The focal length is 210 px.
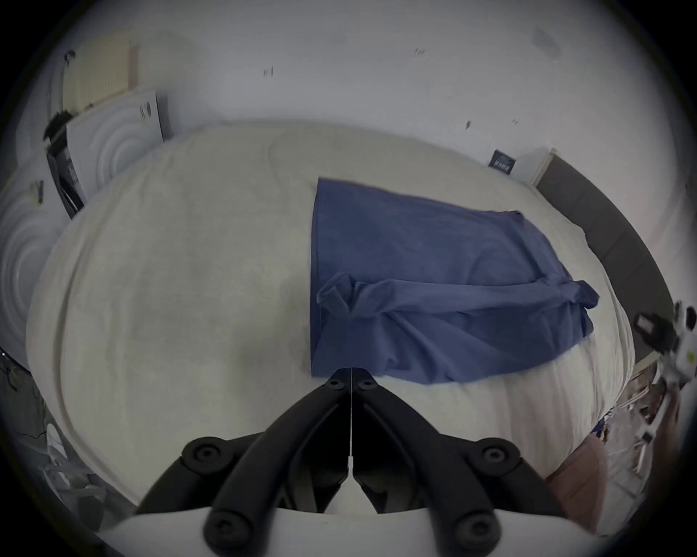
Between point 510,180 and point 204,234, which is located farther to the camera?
point 510,180

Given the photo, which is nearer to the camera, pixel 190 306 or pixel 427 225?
pixel 190 306

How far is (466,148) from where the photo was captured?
2.814 feet

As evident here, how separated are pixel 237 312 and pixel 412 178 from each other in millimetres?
424

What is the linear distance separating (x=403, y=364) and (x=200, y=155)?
62.6cm

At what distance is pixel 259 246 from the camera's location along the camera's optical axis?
0.24m

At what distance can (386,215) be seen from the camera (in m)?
0.30

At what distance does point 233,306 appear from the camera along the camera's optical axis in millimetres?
191

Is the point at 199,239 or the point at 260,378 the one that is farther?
the point at 199,239

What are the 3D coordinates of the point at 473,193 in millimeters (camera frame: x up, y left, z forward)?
(227, -326, 448)

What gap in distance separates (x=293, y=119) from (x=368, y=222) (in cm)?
72.2

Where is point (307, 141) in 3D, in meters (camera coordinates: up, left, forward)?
(0.368, 0.111, 0.465)

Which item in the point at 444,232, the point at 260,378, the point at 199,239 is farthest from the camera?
the point at 444,232

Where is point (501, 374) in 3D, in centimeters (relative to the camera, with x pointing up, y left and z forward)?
(-12.5, -20.1, 20.4)

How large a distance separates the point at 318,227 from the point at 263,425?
0.779 feet

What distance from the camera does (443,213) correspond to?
0.34 m

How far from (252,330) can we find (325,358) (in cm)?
7.5

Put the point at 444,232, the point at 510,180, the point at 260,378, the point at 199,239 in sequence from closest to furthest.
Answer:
1. the point at 260,378
2. the point at 199,239
3. the point at 444,232
4. the point at 510,180

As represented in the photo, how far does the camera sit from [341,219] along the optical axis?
281mm

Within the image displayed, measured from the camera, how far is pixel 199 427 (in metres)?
0.12

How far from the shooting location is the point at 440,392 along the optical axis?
7.40 inches

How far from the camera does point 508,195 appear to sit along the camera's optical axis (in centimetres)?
53.2

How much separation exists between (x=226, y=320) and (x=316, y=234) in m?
0.15
